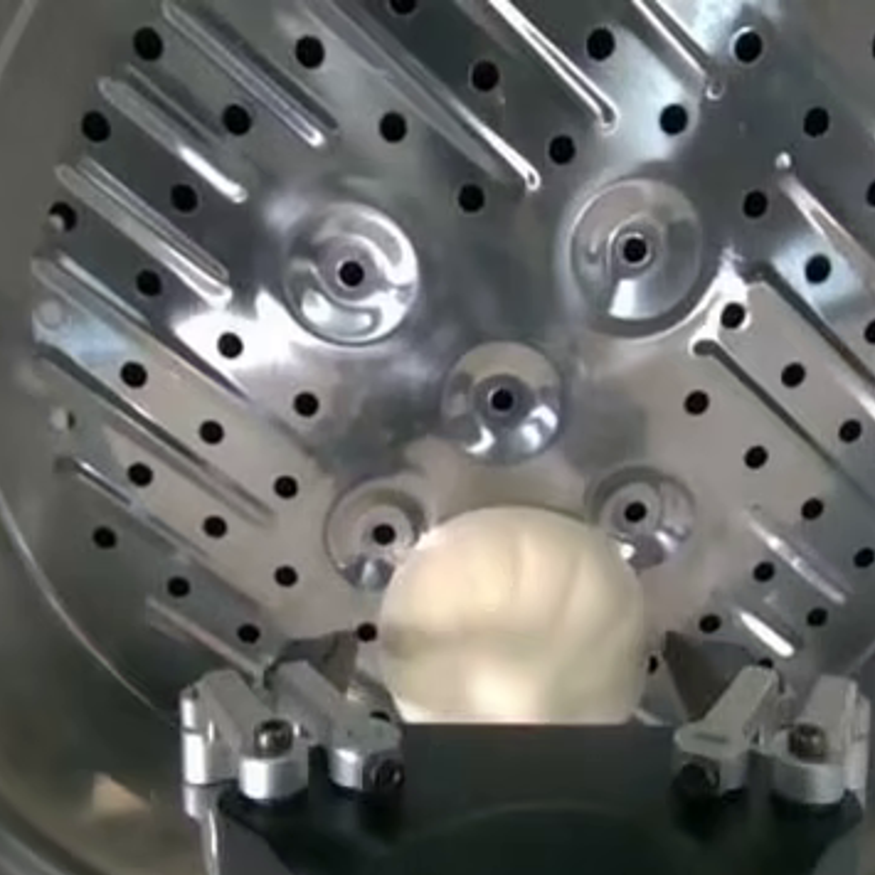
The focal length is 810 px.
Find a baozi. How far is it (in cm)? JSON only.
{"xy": [511, 617], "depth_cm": 22.9}
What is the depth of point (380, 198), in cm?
20.0
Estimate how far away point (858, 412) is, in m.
0.223
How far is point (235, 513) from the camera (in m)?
0.229
